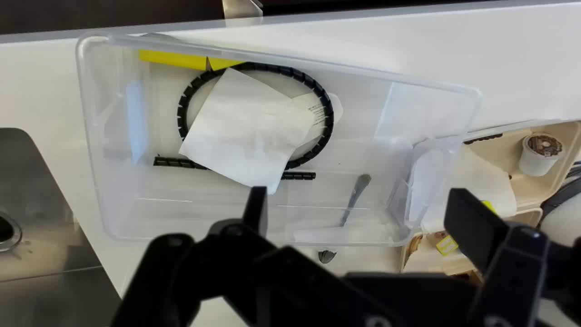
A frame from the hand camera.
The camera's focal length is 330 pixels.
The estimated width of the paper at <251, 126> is 12.1 centimetres.
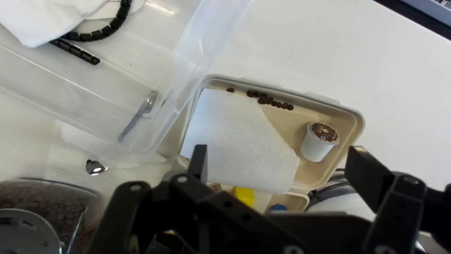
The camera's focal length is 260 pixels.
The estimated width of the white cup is 4.0 centimetres.
